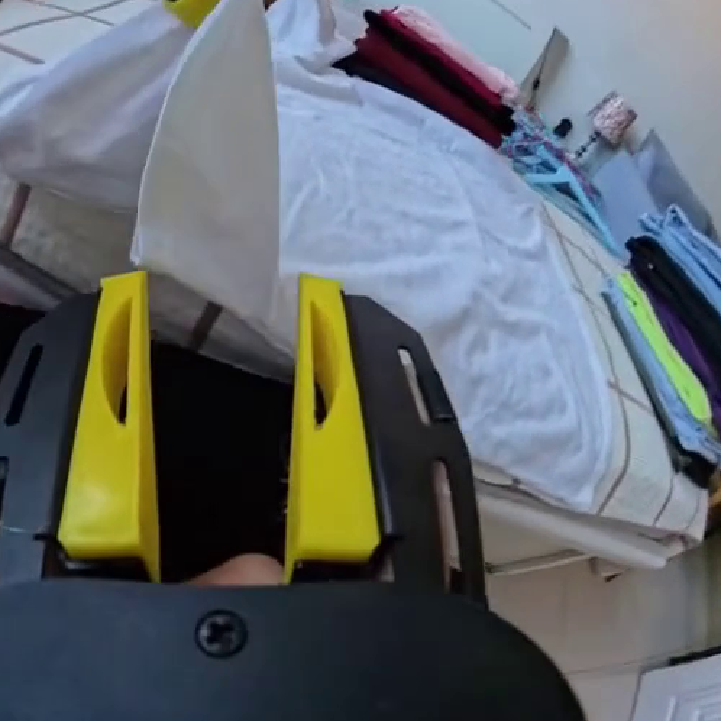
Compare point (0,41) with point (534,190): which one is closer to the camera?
point (0,41)
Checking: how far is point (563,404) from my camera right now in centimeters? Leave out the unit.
48.8
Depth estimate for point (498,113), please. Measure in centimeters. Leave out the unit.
69.5
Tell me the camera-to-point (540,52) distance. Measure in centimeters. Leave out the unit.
195.7
